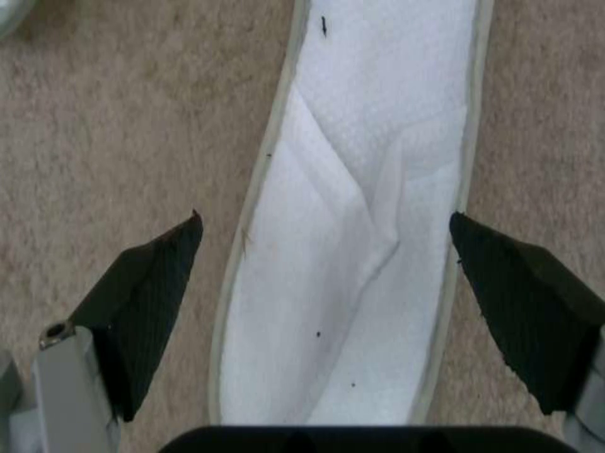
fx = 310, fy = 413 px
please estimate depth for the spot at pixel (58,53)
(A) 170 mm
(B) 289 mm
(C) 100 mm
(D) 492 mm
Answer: (A) 170 mm
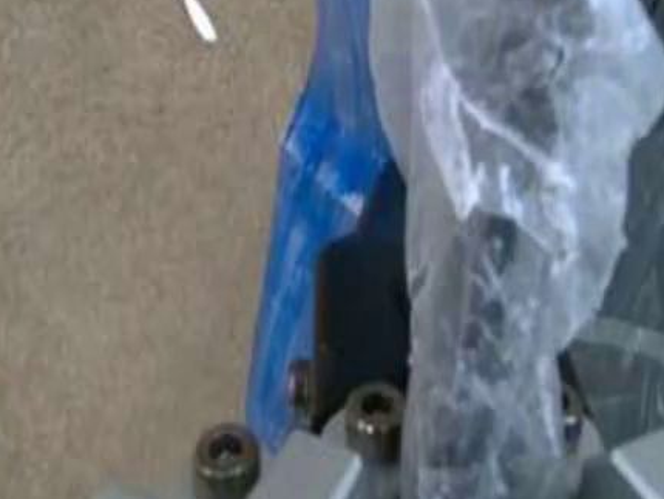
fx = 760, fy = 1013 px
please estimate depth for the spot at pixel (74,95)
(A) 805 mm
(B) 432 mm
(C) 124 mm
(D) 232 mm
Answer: (B) 432 mm
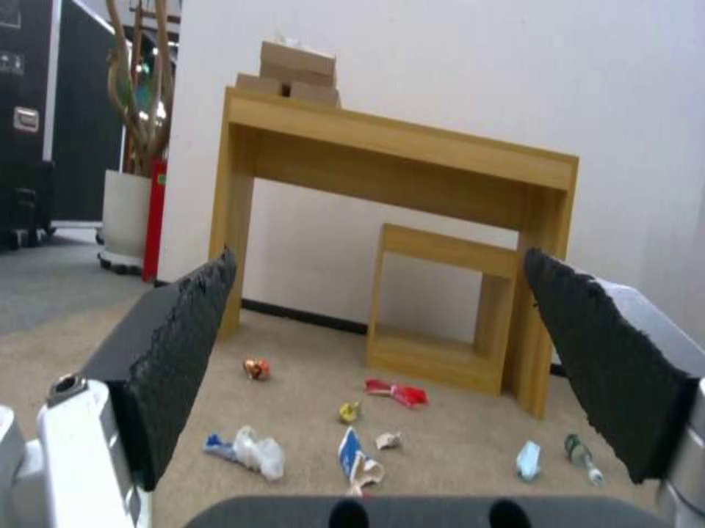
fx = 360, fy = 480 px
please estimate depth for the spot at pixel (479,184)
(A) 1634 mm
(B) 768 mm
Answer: (A) 1634 mm
